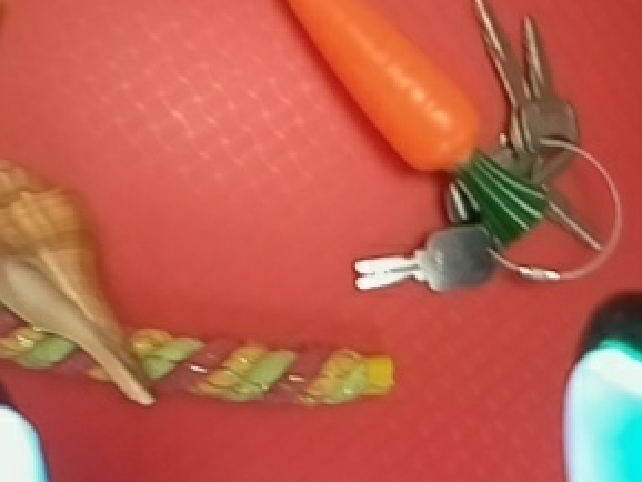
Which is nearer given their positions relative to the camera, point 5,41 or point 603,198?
point 5,41

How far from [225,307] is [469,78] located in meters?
0.117

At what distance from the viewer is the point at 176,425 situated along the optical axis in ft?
0.796

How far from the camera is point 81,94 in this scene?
23.3cm

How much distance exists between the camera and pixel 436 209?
10.10 inches

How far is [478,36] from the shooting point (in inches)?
10.17

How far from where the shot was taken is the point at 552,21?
10.37 inches

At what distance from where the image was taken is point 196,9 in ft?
0.784

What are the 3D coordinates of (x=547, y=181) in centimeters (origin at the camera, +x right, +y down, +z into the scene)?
(8.0, -2.1, 25.7)

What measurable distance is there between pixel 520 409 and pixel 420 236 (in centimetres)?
7.1

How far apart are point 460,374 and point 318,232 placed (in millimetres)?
70

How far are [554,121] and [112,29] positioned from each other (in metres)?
0.157

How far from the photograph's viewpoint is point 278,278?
0.247 metres

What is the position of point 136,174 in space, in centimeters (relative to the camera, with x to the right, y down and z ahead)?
(-6.0, -2.1, 23.7)

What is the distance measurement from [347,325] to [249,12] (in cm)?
11.1

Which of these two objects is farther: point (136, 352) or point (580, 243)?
point (580, 243)

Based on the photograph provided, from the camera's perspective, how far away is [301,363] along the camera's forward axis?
241mm

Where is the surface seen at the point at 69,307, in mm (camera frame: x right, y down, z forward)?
(-73, 20, 214)

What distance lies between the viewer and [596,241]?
269 millimetres

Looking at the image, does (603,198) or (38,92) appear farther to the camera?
(603,198)

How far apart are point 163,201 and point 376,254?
0.074 m
